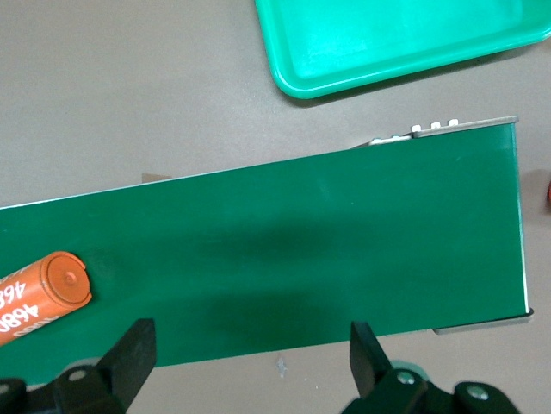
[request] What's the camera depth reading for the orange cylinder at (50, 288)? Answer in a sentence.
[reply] The orange cylinder at (50, 288) sits 0.232 m from the camera.
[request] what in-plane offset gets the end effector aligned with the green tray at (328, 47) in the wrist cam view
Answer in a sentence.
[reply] The in-plane displacement between the gripper axis and the green tray at (328, 47) amounts to 0.059 m right and 0.191 m up.
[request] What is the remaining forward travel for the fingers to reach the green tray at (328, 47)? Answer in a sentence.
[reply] In the pointing direction, the distance still to close between the jaws and the green tray at (328, 47) is 0.164 m.
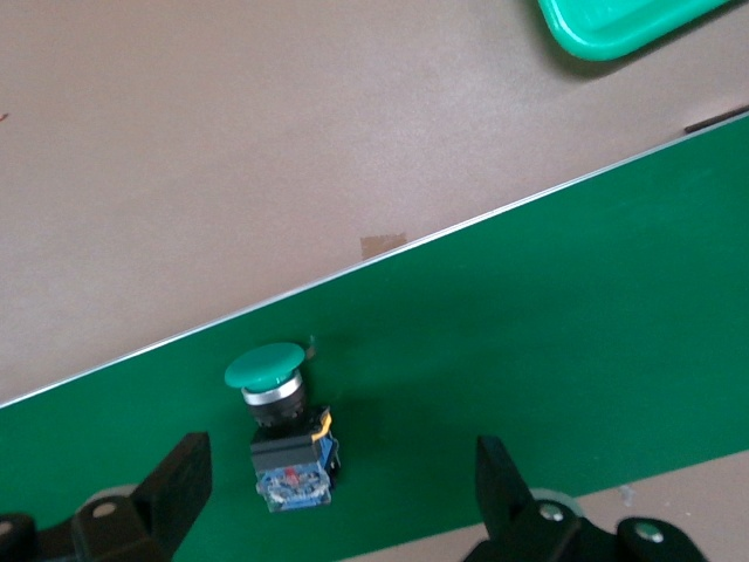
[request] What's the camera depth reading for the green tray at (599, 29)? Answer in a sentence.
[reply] The green tray at (599, 29) sits 0.250 m from the camera.
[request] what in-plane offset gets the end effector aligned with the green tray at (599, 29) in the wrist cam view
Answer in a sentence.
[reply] The in-plane displacement between the gripper axis and the green tray at (599, 29) amounts to 0.136 m right and 0.189 m up.
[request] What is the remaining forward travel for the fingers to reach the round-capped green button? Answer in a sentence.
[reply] In the pointing direction, the distance still to close between the jaws and the round-capped green button is 0.055 m.
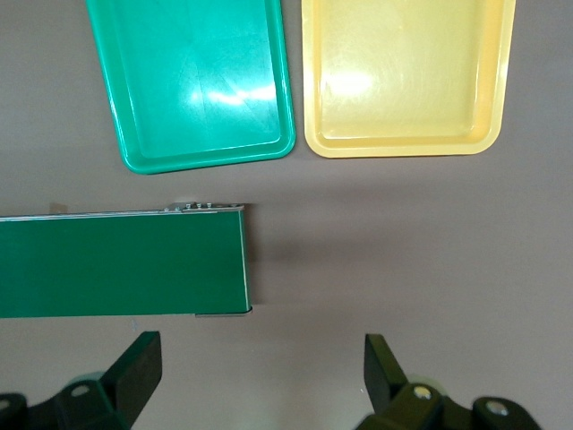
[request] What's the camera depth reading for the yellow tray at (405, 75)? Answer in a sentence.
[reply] The yellow tray at (405, 75) sits 0.477 m from the camera.
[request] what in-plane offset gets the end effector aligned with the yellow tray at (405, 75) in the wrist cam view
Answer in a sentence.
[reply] The in-plane displacement between the gripper axis and the yellow tray at (405, 75) amounts to 0.175 m right and 0.217 m up.
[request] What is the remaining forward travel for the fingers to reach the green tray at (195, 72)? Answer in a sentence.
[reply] In the pointing direction, the distance still to close between the jaws and the green tray at (195, 72) is 0.354 m.
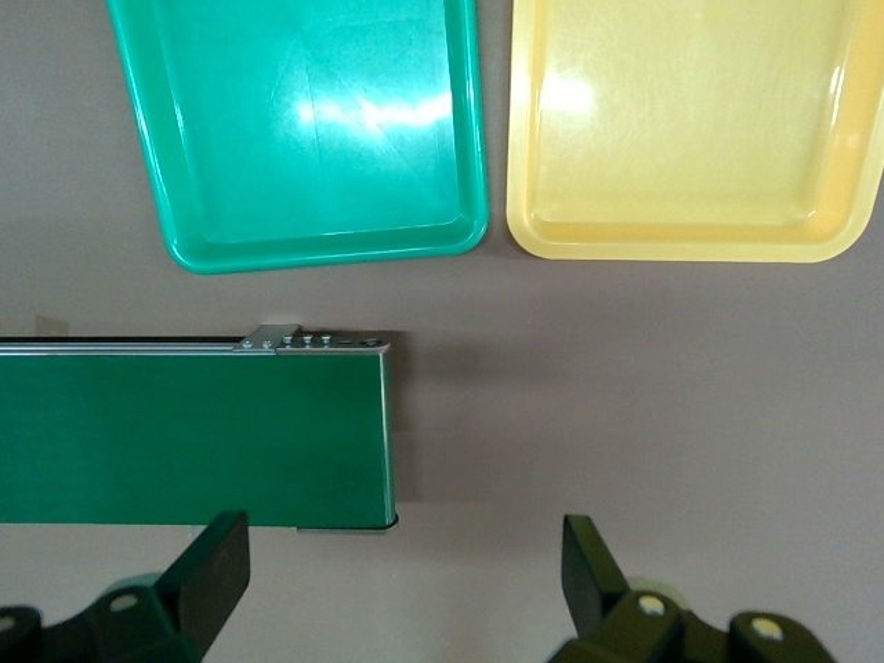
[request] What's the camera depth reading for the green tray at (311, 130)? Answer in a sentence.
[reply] The green tray at (311, 130) sits 0.408 m from the camera.
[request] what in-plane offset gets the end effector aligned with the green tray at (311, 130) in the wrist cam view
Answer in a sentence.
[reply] The in-plane displacement between the gripper axis and the green tray at (311, 130) amounts to 0.089 m left and 0.186 m up.
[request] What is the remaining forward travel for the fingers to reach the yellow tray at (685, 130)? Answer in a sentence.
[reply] In the pointing direction, the distance still to close between the jaws and the yellow tray at (685, 130) is 0.254 m.
